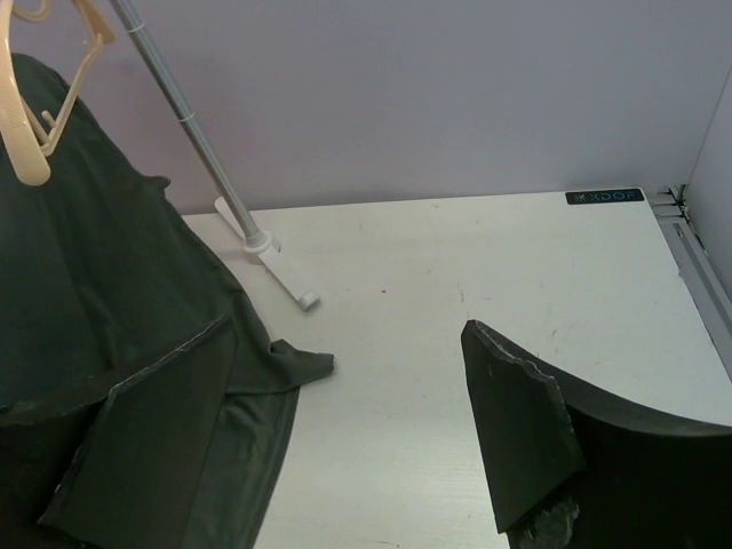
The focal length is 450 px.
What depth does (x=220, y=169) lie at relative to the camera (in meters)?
0.643

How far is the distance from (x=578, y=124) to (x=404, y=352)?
0.425m

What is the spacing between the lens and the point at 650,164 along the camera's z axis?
68.1cm

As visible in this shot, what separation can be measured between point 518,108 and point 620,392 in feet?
1.365

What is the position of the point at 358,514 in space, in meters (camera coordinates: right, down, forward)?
(-0.008, 0.231, 0.442)

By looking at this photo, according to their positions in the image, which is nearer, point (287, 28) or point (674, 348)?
point (674, 348)

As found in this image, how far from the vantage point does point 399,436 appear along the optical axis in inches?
19.35

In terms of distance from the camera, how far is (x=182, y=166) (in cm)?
83.1

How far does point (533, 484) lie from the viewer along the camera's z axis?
0.090 metres

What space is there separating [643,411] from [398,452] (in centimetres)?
43.1

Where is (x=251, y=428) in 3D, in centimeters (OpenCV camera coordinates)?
(-13.5, 17.2, 52.4)

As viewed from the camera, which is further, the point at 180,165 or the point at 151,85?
the point at 180,165

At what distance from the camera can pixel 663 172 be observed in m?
0.687

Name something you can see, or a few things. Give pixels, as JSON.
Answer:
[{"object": "t-shirt", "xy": [103, 286]}]

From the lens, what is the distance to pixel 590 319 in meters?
0.548

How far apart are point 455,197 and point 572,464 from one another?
0.731 m

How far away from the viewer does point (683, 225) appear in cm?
65.6
